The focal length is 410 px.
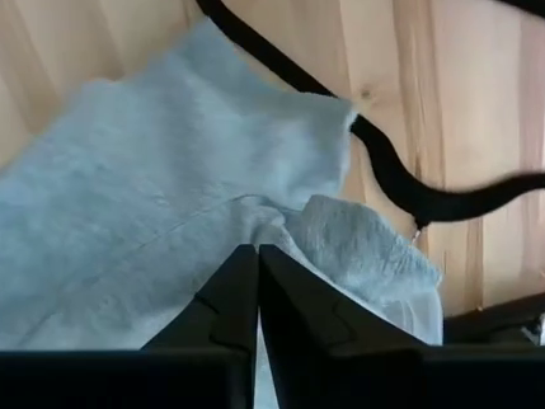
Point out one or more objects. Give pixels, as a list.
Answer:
- grey cloth [116,211]

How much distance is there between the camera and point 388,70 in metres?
0.27

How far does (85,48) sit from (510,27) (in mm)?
258

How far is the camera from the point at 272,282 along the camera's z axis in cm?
8.6

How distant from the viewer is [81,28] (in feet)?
0.72

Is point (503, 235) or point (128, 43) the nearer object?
point (128, 43)

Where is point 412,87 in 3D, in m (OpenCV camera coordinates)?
(0.089, -0.075, 0.273)

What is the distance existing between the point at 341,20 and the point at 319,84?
38mm

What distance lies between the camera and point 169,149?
0.23m

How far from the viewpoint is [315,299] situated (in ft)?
0.25

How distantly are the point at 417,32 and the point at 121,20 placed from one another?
176 mm

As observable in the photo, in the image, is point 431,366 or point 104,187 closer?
point 431,366

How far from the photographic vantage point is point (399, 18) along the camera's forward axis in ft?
0.83

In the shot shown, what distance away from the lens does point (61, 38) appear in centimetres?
21.9

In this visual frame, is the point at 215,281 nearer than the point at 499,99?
Yes

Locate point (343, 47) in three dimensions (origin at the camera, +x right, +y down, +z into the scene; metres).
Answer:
(0.042, -0.095, 0.254)

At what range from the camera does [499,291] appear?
0.36 m

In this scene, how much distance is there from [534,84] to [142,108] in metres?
0.25
